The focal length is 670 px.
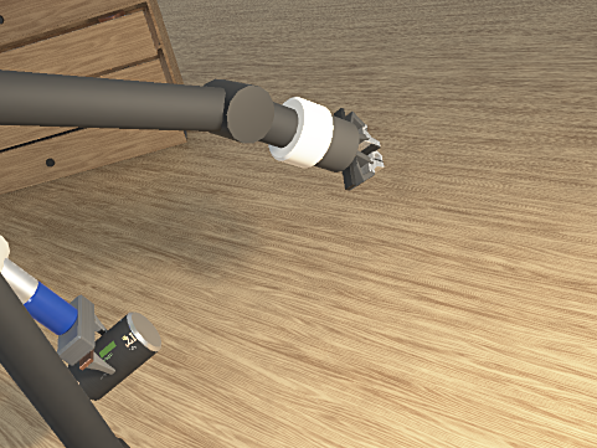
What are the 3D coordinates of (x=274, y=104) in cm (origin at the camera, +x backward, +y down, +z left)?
(-73.4, -13.0, 2.7)

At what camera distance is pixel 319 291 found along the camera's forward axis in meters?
1.265

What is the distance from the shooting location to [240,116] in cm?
69.0

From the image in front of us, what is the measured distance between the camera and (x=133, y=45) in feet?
6.133

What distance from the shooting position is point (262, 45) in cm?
279.2

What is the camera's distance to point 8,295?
0.576 meters

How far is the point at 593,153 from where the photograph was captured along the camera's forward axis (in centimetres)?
146.8

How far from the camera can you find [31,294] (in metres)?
0.807

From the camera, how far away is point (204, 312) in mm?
1287

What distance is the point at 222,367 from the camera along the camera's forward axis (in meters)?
1.138
